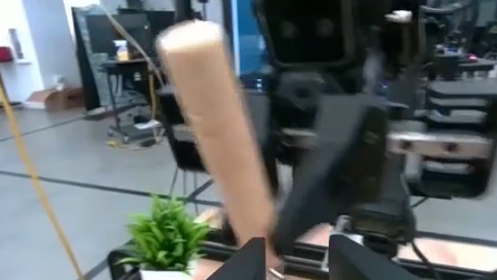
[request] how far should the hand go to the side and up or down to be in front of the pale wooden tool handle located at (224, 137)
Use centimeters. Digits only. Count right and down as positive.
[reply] -2.0, -3.4
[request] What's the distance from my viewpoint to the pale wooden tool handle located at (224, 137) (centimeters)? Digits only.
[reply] 9.8
